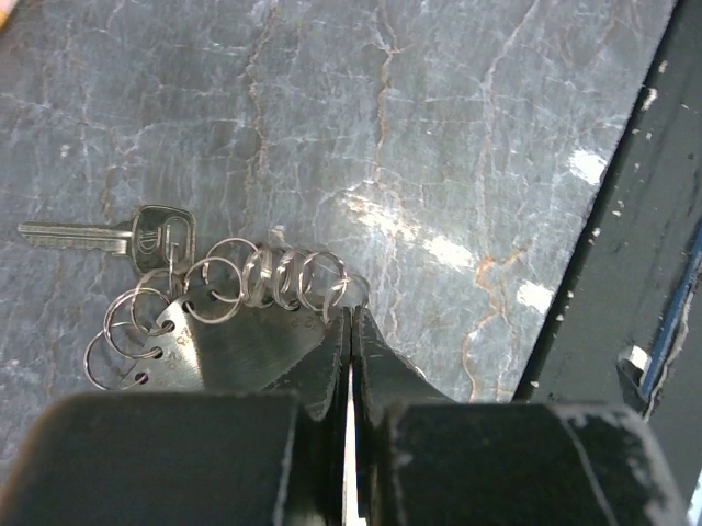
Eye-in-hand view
**Need depth of the surface at (x=532, y=283) from the camera. A rough figure will do. Tell me briefly.**
19 cm, roughly.

**depth from camera for the surface at (x=339, y=317)
A rough figure will do. Tell me briefly.**
Close to 14 cm.

**Which is the more faraway one, the surface at (x=110, y=187) or the surface at (x=530, y=158)? Tell me briefly.**
Farther: the surface at (x=530, y=158)

